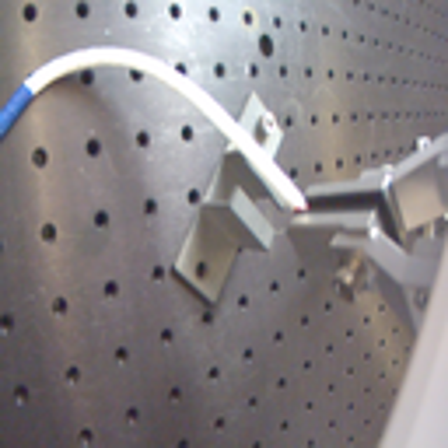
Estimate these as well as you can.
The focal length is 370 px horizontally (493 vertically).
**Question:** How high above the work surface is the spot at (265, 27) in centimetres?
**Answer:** 0.0

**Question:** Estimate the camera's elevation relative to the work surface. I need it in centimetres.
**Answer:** 15.8

